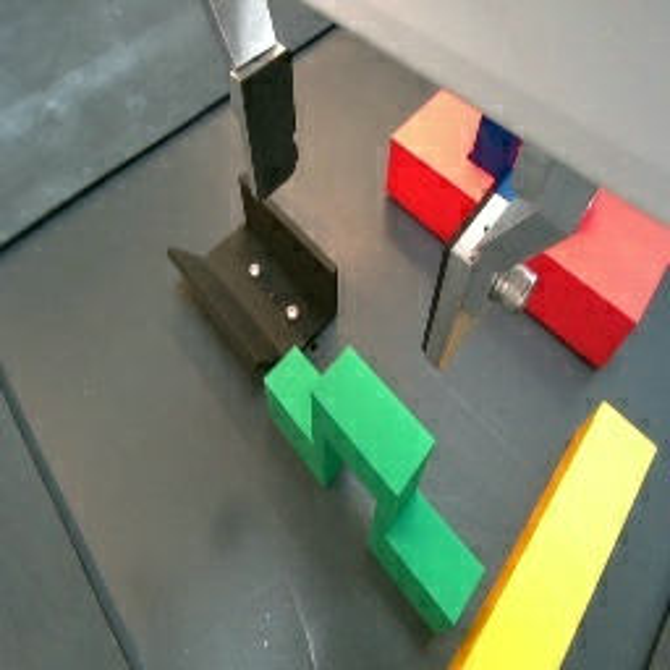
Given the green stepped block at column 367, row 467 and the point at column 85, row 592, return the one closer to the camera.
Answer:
Pretty sure it's the green stepped block at column 367, row 467.
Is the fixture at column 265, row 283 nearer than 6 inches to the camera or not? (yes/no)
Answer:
no
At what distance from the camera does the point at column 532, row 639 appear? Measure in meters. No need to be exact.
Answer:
0.22 meters from the camera.
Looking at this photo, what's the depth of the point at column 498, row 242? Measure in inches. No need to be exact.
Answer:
Roughly 4 inches from the viewpoint.
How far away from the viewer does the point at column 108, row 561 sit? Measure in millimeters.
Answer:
That's 275 millimeters.
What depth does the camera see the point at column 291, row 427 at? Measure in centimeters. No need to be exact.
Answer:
28 centimeters or so.
